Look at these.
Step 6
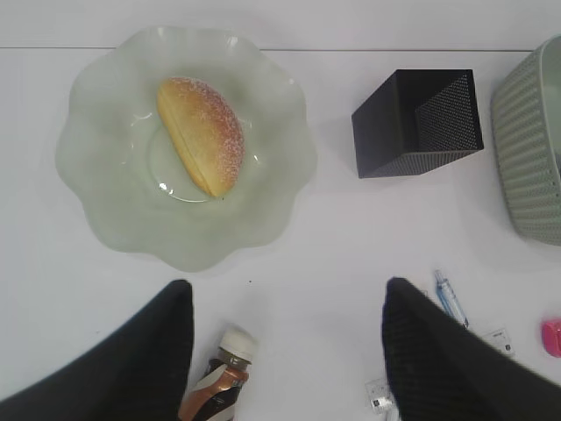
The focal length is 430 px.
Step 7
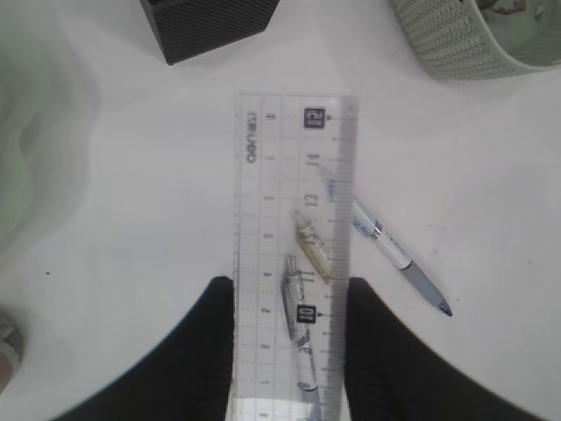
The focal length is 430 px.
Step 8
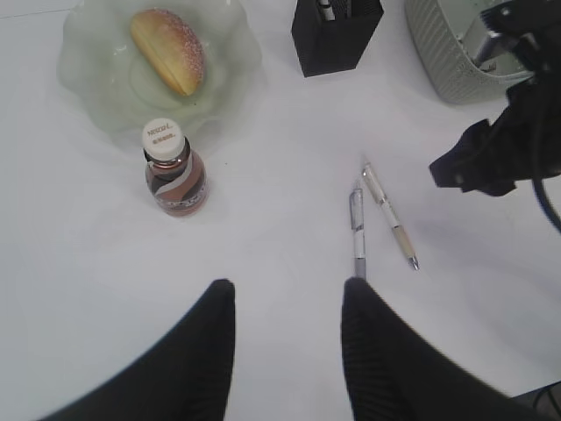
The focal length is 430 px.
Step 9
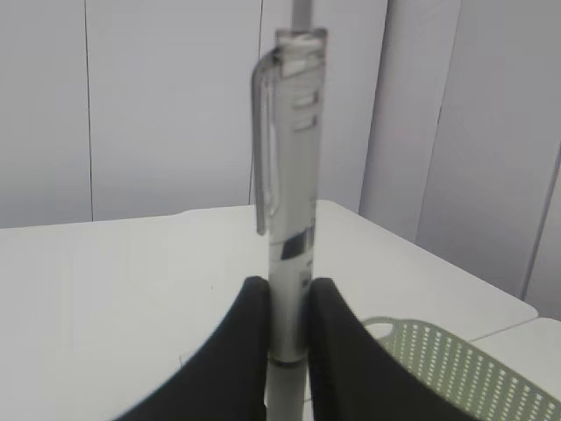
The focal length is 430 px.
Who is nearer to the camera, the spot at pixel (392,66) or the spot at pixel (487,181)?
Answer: The spot at pixel (487,181).
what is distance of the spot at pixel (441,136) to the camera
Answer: 1143 mm.
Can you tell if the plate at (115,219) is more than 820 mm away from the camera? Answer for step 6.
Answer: No.
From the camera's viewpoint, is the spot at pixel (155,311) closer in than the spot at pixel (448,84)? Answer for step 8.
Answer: Yes.
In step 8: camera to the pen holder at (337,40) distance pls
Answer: 492 mm.
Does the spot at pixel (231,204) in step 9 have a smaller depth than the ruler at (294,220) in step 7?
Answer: No.
